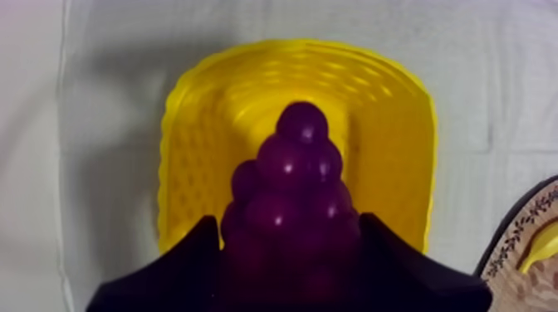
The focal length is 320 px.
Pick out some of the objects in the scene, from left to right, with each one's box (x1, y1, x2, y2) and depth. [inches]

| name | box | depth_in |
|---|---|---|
| white tablecloth | [0, 0, 558, 311] | 13.2 |
| yellow plastic basket | [159, 40, 437, 252] | 10.5 |
| brown patterned plate | [477, 176, 558, 312] | 12.1 |

